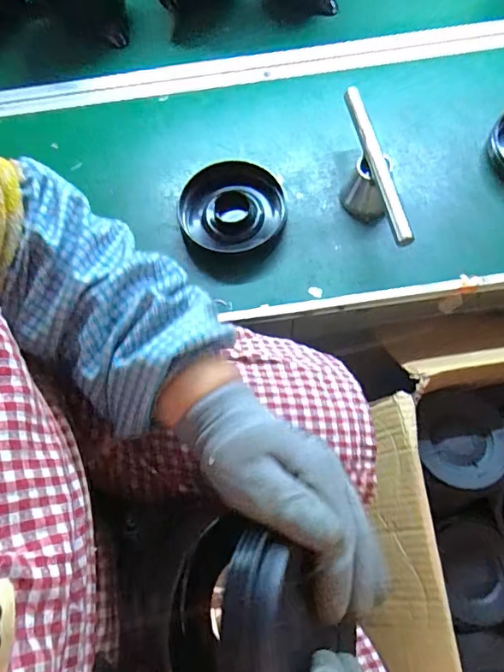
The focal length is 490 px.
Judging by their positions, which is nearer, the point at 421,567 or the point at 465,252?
the point at 421,567

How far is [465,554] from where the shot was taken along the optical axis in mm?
588

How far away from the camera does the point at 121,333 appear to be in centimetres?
30.5

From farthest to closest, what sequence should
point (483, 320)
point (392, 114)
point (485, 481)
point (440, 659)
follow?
1. point (483, 320)
2. point (392, 114)
3. point (485, 481)
4. point (440, 659)

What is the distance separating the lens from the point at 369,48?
65.6 cm

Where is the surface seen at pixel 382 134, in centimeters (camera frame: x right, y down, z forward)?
(15.9, -24.5, 59.8)

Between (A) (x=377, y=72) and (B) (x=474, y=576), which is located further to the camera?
(A) (x=377, y=72)

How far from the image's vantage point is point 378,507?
51.4 cm

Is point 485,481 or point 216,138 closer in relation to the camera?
point 485,481

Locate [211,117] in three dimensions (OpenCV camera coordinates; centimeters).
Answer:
(-5.1, -27.8, 62.7)

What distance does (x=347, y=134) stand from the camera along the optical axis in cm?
59.7

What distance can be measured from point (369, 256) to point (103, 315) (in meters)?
0.343

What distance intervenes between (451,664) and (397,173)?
1.668 feet

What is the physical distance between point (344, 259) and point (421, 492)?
0.258 m

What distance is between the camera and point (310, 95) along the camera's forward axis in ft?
2.024

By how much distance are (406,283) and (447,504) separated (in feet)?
0.893

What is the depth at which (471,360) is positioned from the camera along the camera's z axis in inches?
21.29

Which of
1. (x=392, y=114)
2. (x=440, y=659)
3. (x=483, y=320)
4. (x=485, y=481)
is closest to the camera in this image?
(x=440, y=659)

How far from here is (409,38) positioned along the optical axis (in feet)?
2.150

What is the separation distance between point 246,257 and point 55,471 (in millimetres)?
358

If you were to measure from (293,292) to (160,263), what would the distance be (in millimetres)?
219

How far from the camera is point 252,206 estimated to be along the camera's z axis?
56.8 cm

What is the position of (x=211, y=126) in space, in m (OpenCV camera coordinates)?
(-0.051, -0.265, 0.623)
